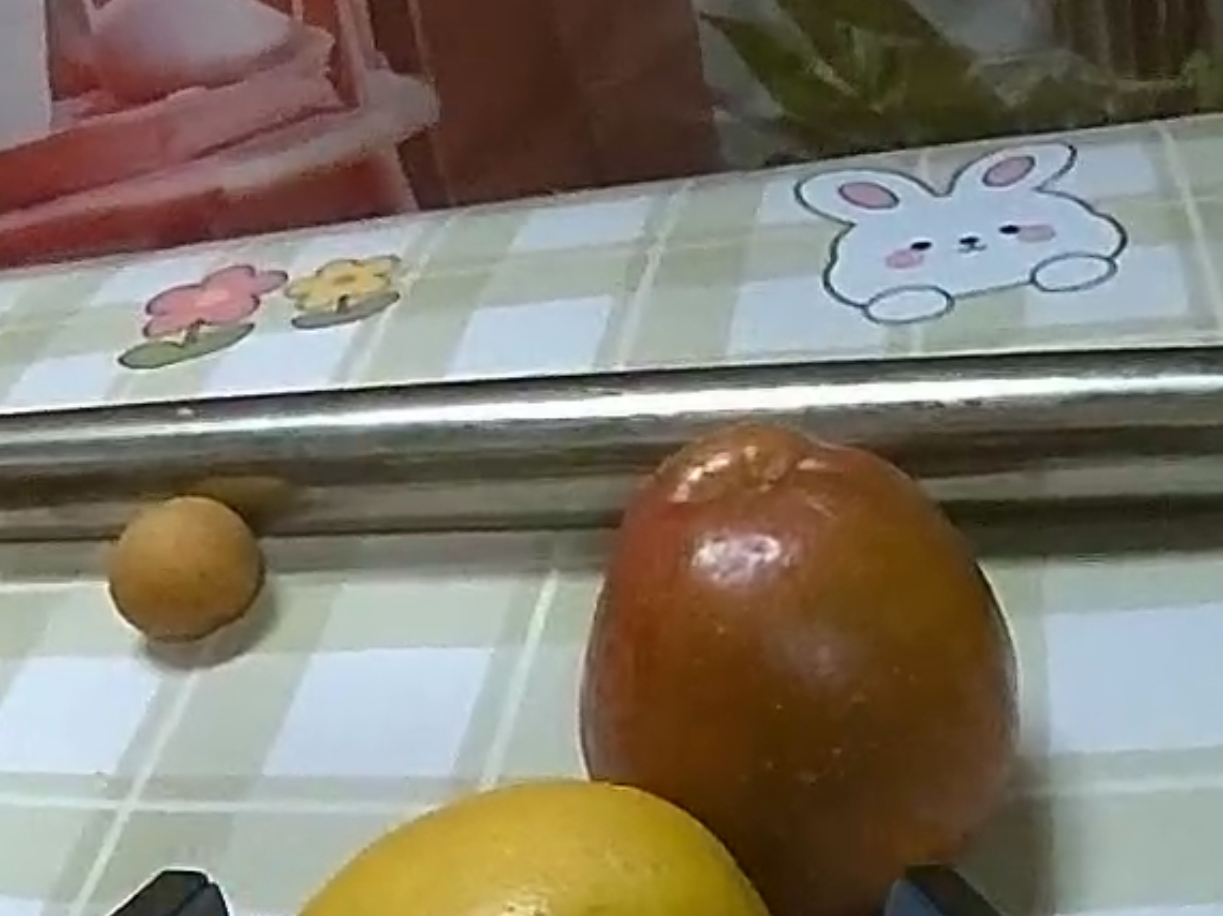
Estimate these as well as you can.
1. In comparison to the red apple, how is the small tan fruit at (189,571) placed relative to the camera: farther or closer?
farther
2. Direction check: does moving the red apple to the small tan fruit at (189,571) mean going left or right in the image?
left
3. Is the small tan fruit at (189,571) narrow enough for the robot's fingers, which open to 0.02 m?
Nope.
